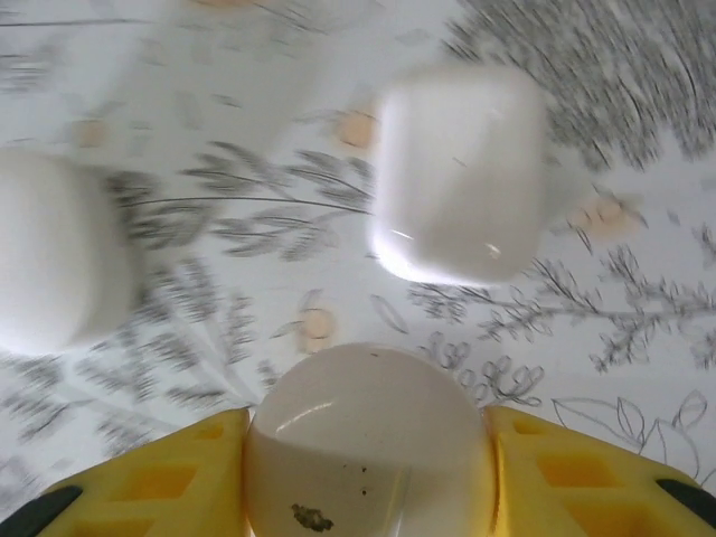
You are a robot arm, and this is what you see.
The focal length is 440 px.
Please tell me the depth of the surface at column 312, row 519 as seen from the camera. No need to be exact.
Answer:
approximately 0.08 m
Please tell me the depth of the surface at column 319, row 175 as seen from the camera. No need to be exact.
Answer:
approximately 0.13 m
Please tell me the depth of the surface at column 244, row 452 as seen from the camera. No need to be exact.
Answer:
approximately 0.08 m
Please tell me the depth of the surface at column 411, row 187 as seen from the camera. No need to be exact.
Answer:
approximately 0.11 m
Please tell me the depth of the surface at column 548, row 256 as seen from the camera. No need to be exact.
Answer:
approximately 0.12 m
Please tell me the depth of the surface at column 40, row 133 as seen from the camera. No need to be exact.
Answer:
approximately 0.15 m
